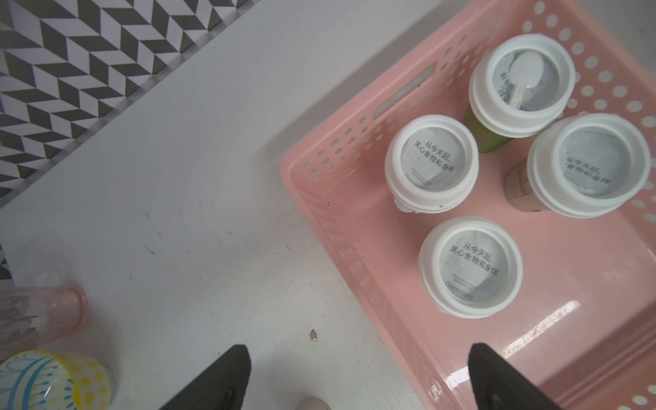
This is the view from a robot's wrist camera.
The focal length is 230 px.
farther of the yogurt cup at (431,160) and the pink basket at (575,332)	the pink basket
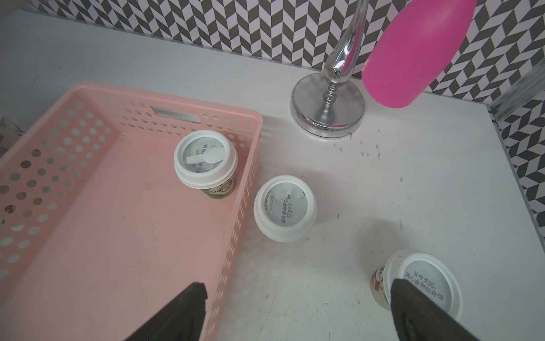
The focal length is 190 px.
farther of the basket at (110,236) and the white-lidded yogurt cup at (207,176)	the basket
